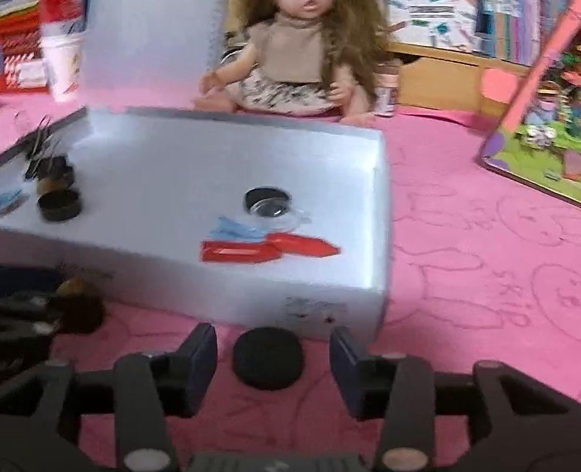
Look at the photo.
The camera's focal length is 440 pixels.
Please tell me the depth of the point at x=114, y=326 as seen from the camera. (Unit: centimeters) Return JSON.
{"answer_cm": 20.8}
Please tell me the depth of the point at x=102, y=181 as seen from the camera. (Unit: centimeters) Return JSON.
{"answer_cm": 33.4}
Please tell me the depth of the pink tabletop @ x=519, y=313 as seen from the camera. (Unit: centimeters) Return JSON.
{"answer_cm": 23.3}
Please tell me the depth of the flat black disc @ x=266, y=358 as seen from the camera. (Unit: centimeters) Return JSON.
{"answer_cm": 19.2}
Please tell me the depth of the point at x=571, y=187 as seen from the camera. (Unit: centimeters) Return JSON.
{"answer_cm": 36.0}
